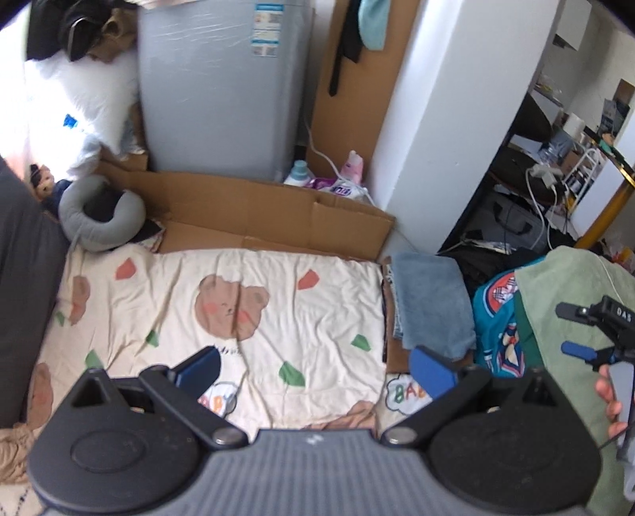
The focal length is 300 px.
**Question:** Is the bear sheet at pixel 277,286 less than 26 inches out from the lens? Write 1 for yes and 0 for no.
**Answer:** 0

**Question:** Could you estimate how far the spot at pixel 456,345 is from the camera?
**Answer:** Around 26.7 inches

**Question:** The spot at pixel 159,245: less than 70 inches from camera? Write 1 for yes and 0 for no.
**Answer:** 1

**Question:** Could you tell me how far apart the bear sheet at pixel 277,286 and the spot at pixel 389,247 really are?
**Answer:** Around 14.9 inches

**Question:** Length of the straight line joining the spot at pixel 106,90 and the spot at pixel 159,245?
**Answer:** Around 21.1 inches

